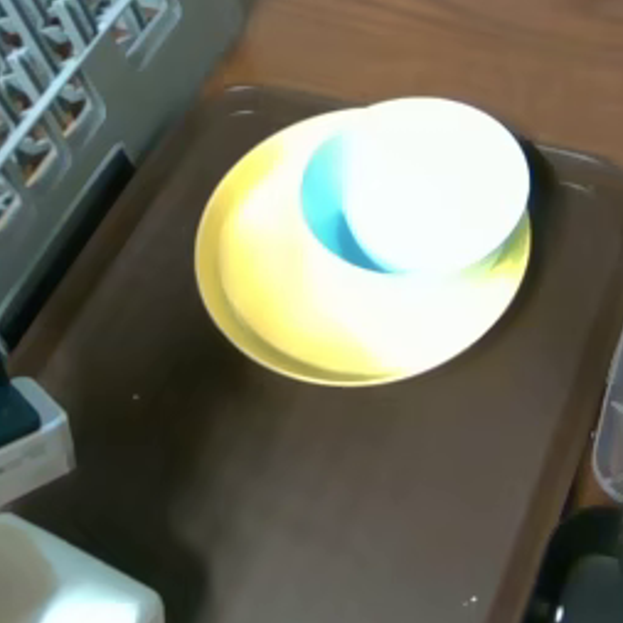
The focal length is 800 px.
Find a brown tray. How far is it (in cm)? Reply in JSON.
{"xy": [331, 518], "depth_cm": 38.0}
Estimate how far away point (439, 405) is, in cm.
39.8
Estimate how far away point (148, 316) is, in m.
0.475
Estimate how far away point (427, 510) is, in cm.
37.1
